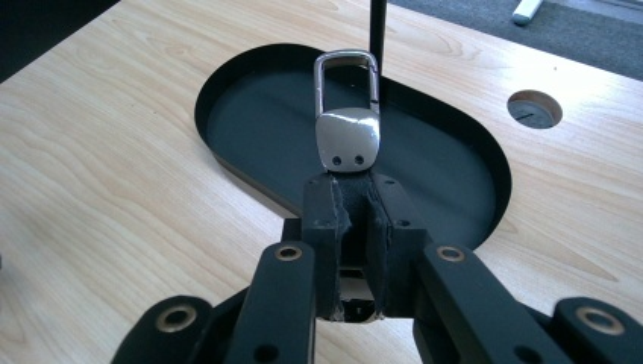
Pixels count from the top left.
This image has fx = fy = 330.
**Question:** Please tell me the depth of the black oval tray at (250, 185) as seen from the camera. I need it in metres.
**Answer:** 0.299 m from the camera.

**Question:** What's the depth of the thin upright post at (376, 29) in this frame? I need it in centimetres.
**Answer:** It's roughly 25.1 cm from the lens.

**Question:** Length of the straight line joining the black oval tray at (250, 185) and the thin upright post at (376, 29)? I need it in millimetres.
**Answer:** Straight line: 167 mm.

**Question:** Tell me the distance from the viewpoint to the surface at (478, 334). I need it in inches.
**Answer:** 1.9 in.

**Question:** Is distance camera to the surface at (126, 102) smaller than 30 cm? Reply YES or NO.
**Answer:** NO

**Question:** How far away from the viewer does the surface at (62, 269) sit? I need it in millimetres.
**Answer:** Somewhere near 280 mm.

